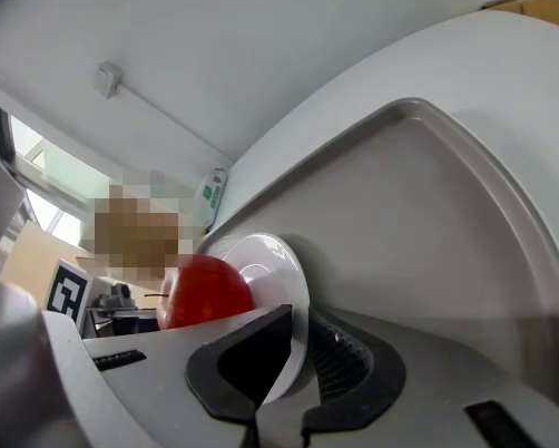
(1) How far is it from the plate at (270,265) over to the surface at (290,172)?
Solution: roughly 97 millimeters
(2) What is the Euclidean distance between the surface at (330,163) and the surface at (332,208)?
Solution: roughly 51 millimeters
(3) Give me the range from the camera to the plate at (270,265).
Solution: roughly 148 millimeters
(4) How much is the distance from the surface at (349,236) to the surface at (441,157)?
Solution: roughly 84 millimeters
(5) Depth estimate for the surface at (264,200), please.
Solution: roughly 204 millimeters
